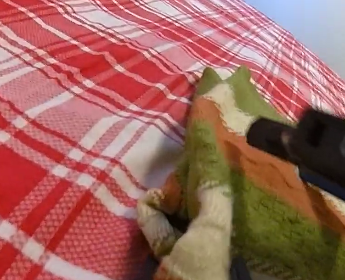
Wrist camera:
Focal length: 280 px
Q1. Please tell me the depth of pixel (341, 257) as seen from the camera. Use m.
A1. Pixel (341, 257) sits 0.145 m from the camera.

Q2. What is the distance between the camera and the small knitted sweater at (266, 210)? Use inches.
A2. The range from the camera to the small knitted sweater at (266, 210) is 5.7 in.

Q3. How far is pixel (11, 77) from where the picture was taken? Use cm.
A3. From the lens, pixel (11, 77) is about 15.7 cm away.

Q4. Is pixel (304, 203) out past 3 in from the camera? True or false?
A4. True

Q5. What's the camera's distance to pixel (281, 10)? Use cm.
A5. The estimated depth of pixel (281, 10) from the camera is 188.7 cm.

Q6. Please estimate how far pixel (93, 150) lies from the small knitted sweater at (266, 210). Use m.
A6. A straight line from pixel (93, 150) to the small knitted sweater at (266, 210) would be 0.099 m long.

